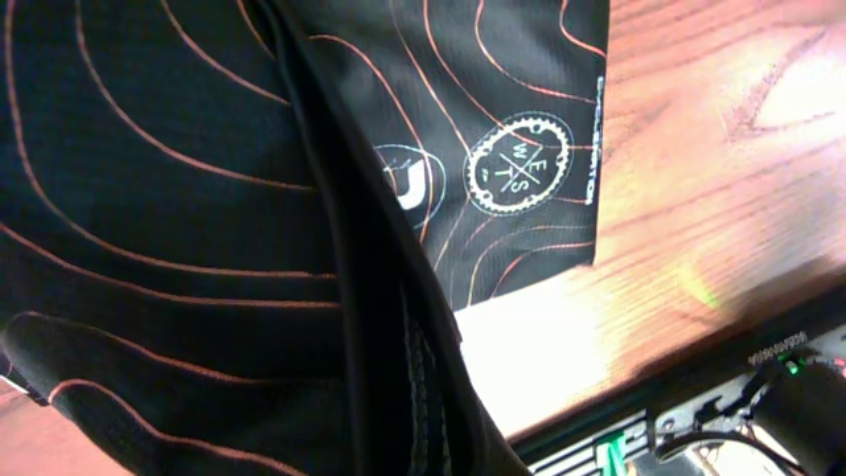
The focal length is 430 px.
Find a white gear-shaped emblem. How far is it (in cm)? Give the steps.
Pixel: (533, 180)
Opposite edges: (470, 197), (569, 131)
Apparent size = √((569 - 470)² + (197 - 131)²) = 119 px
Actual size ≈ 4.6 cm
Depth = focal length · actual size / apparent size = 430 · 4.6 / 119 = 16.6 cm
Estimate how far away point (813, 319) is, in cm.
30.4
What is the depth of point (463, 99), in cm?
15.3
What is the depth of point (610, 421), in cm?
30.2
